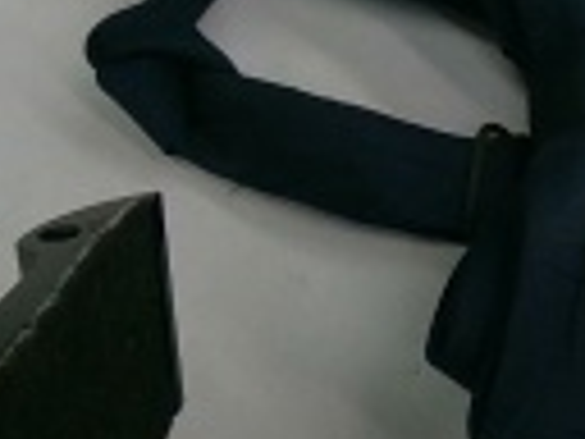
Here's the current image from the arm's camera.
Q: Is it pixel (413, 112) or pixel (89, 409) that's farther from the camera?
a: pixel (413, 112)
b: pixel (89, 409)
A: a: pixel (413, 112)
Q: Which is farther from the spot the photo was taken from, pixel (418, 84) or pixel (491, 372)?
a: pixel (418, 84)
b: pixel (491, 372)
A: a: pixel (418, 84)
Q: Distance of pixel (47, 249) from camera < 0.04 meters?
a: Yes
b: No
A: b: No
Q: Pick the farther one: pixel (523, 221) or pixel (331, 57).
a: pixel (523, 221)
b: pixel (331, 57)
A: b: pixel (331, 57)
Q: Pixel (523, 221) from pixel (413, 112), distance?
a: 0.040 meters
b: 0.057 meters
A: a: 0.040 meters
Q: Distance from pixel (418, 84) to pixel (47, 249)?
a: 0.101 meters
b: 0.192 meters
A: a: 0.101 meters
